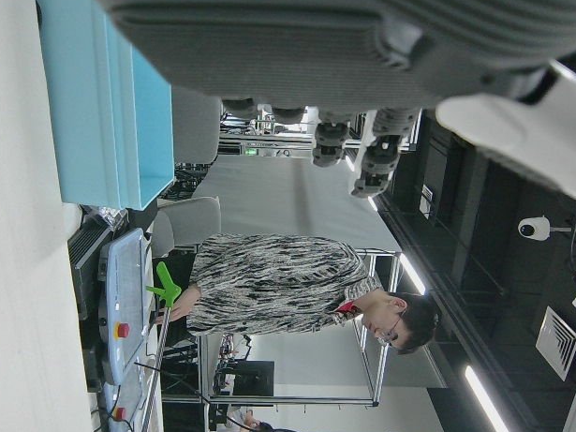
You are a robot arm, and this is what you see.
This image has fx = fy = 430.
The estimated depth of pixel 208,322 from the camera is 1.693 m.
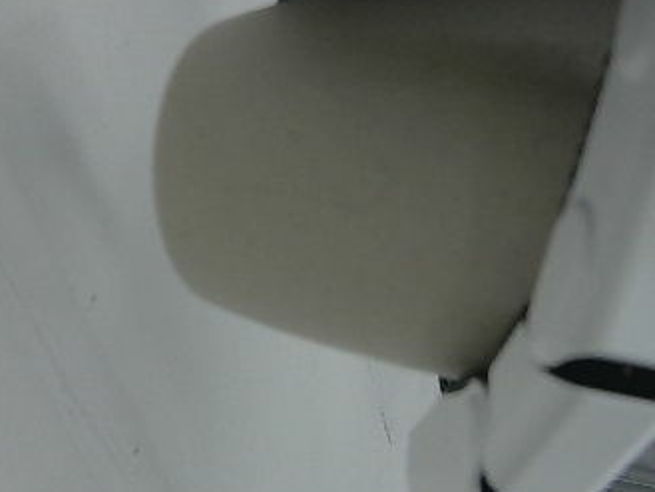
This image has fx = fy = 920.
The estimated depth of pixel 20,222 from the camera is 0.370 m.
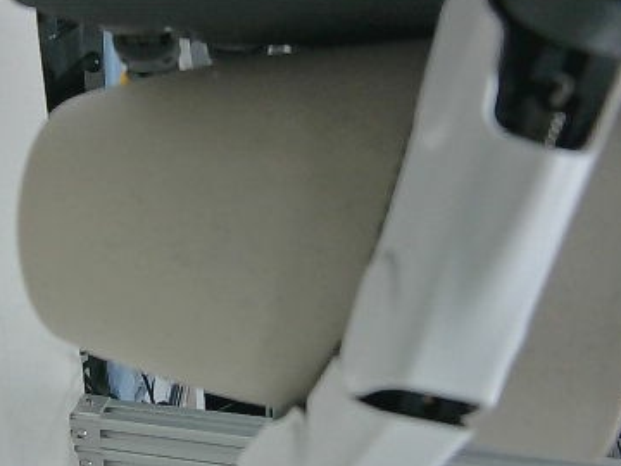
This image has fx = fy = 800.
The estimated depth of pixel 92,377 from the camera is 0.691 m.
